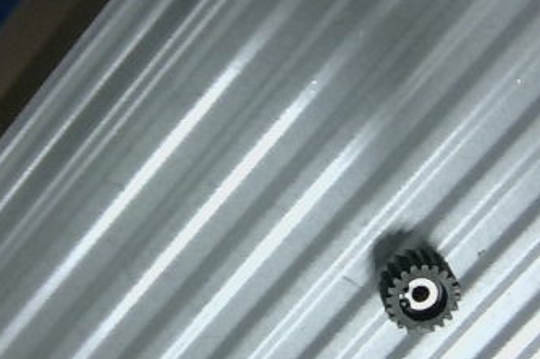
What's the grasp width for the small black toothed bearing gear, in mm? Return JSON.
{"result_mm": 21}
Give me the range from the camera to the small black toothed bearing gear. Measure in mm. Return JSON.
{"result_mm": 208}
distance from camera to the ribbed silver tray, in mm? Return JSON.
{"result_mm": 202}
